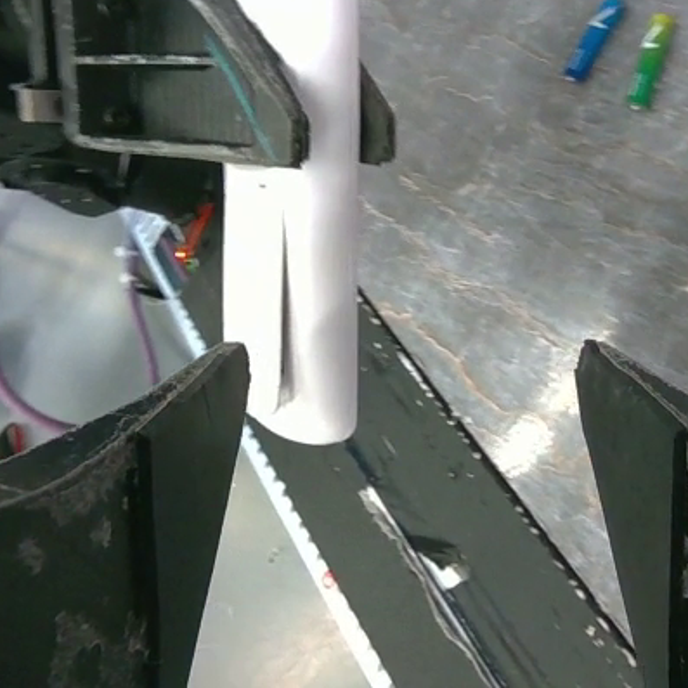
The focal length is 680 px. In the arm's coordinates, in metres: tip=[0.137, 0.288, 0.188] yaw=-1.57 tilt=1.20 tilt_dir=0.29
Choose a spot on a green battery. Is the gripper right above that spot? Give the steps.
Green battery: pixel (655, 42)
Where the gripper would land: (651, 388)
Error right in the image ≈ 0.019 m
Error up in the image ≈ 0.152 m
Image right, in the arm's axes = (cos(yaw), sin(yaw)) = (cos(-1.57), sin(-1.57)) = (0.001, -1.000)
Image up, in the arm's axes = (-sin(yaw), cos(yaw)) = (1.000, 0.001)
Move = error right * image right + error up * image up = 0.019 * (0.001, -1.000) + 0.152 * (1.000, 0.001) = (0.152, -0.019) m
Target = tip + move = (0.137, 0.288) + (0.152, -0.019) = (0.289, 0.269) m
Length of the move = sqrt(0.152^2 + (-0.019)^2) = 0.153 m
Lined up (within 0.02 m)? 0.153 >= 0.02, so no
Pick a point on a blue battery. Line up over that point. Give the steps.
Blue battery: pixel (609, 12)
Where the gripper would land: (651, 388)
Error right in the image ≈ -0.001 m
Error up in the image ≈ 0.175 m
Image right, in the arm's axes = (cos(yaw), sin(yaw)) = (cos(-1.57), sin(-1.57)) = (0.001, -1.000)
Image up, in the arm's axes = (-sin(yaw), cos(yaw)) = (1.000, 0.001)
Move = error right * image right + error up * image up = -0.001 * (0.001, -1.000) + 0.175 * (1.000, 0.001) = (0.175, 0.001) m
Target = tip + move = (0.137, 0.288) + (0.175, 0.001) = (0.312, 0.289) m
Length of the move = sqrt(0.175^2 + 0.001^2) = 0.175 m
Lined up to begin with (within 0.02 m)? 0.175 >= 0.02, so no
